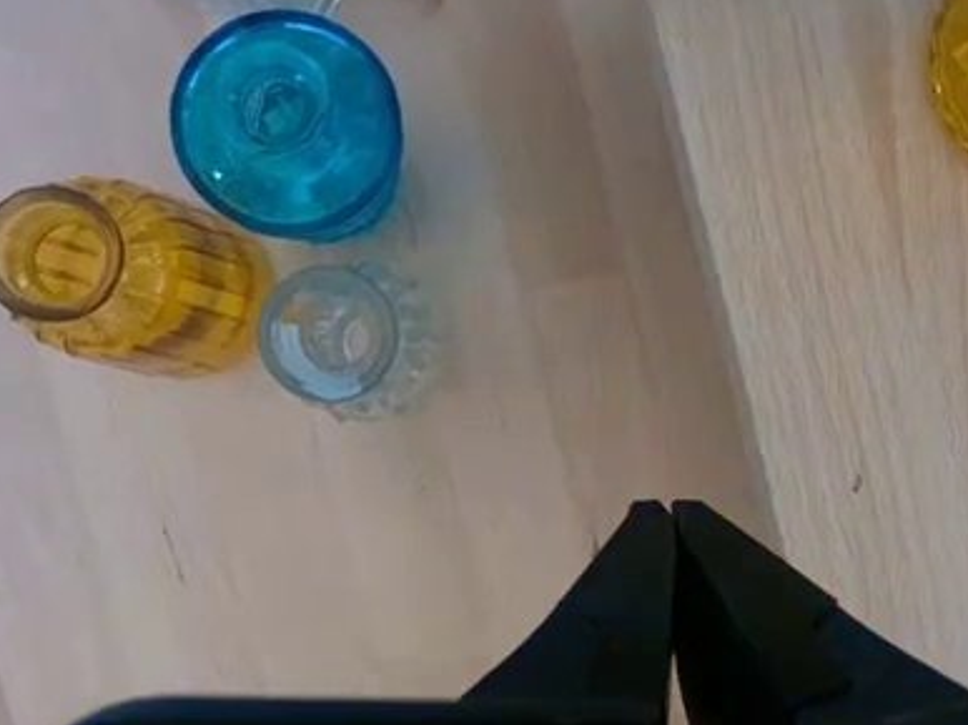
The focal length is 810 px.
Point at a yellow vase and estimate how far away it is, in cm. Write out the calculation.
Pixel: (121, 272)
Opposite edges: (92, 359), (148, 192)
Size in pixels = sqrt((148 - 92)**2 + (359 - 192)**2) = 176 px
True size ~ 5.1 cm
Depth = focal length * true size / size in pixels = 810 * 5.1 / 176 = 23.5 cm
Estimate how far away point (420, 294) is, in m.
0.335
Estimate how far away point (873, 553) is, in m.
0.212
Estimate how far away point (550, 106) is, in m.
0.342
